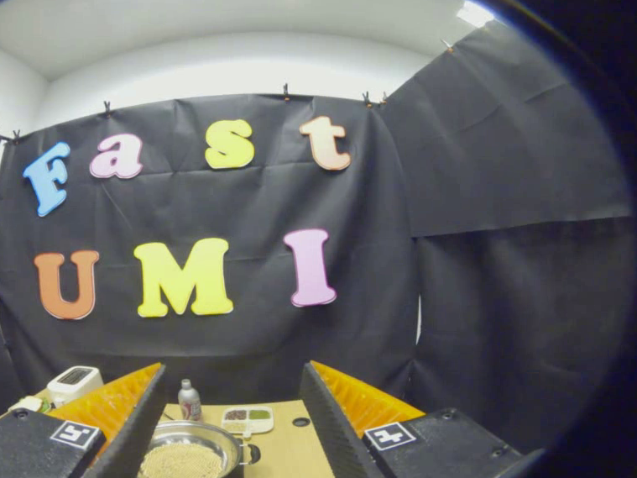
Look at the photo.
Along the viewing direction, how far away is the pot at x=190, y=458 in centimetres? 37.2 centimetres.
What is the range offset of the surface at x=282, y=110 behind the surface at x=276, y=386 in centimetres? 25.7 centimetres.
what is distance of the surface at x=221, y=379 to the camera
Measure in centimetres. 82.8 centimetres.
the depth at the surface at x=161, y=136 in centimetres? 96.4 centimetres.
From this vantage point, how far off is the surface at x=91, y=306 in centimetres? 72.6 centimetres.
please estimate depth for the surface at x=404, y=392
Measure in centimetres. 93.7 centimetres.
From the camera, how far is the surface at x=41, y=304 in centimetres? 63.4 centimetres.
